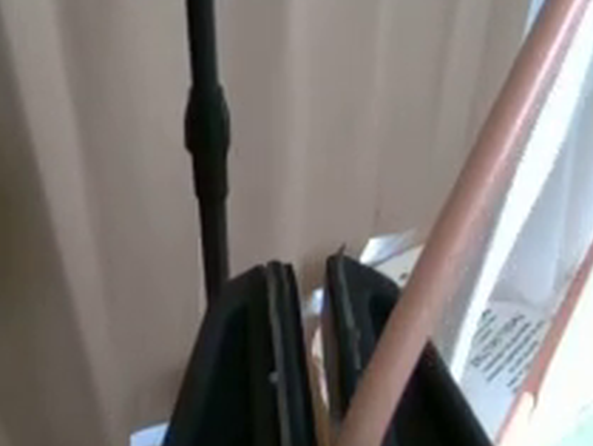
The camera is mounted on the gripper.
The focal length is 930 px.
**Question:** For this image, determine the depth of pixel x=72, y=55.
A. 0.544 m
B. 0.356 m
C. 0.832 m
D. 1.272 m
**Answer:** C.

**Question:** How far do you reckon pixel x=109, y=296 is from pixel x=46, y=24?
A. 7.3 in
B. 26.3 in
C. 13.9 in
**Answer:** C.

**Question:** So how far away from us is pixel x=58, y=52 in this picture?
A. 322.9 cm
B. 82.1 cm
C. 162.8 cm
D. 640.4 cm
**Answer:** B.

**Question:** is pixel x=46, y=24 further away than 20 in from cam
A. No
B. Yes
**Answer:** B.

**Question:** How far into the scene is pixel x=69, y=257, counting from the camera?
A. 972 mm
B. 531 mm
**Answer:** A.

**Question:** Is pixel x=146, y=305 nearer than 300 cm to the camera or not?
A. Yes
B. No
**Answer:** A.

